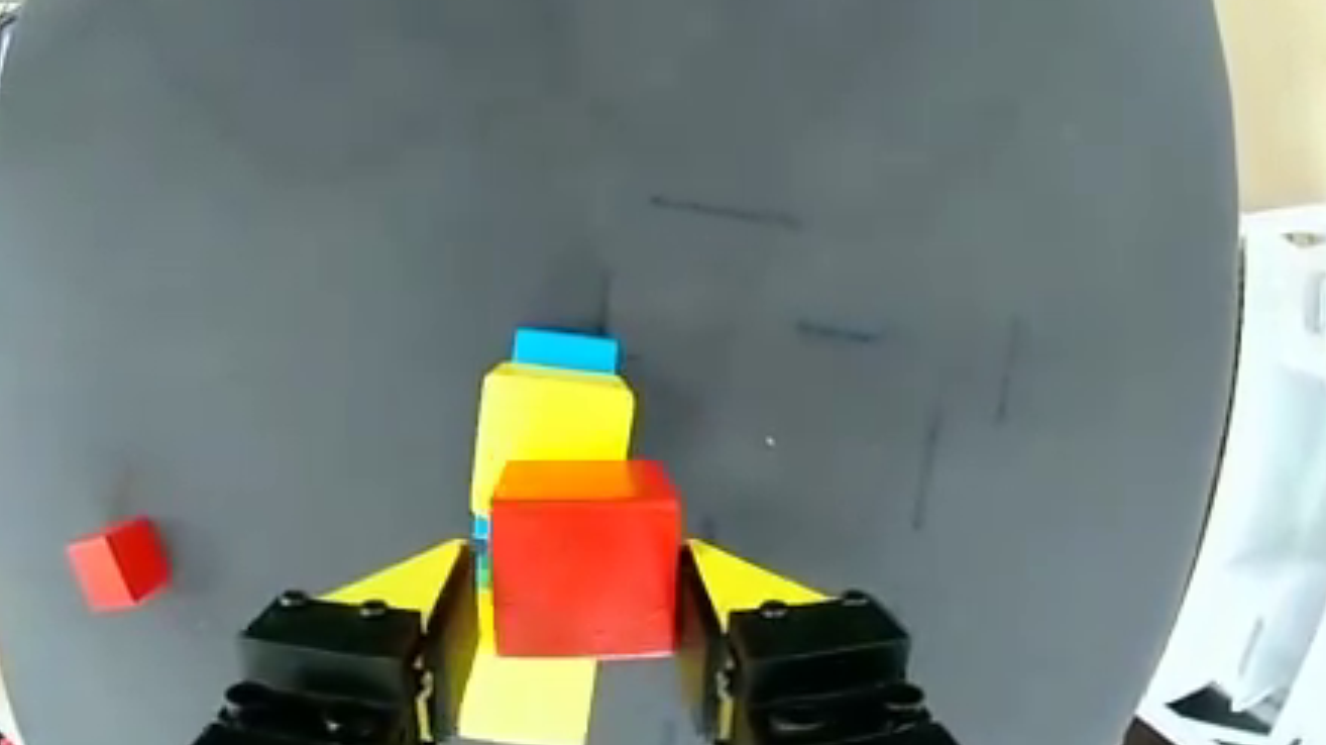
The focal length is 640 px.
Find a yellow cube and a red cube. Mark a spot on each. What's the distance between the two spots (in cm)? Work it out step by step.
Yellow cube: pixel (540, 413), depth ~ 12.6 cm
Red cube: pixel (582, 528), depth ~ 9.3 cm
Offset in the image plane ~ 1.6 cm
Depth offset = 12.6 - 9.3 = 3.3 cm
Total distance = sqrt(offset in the image plane**2 + depth offset**2) = sqrt(1.6**2 + 3.3**2) = 3.7 cm
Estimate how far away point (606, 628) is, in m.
0.093
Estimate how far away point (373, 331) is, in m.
0.214
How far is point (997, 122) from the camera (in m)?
0.213
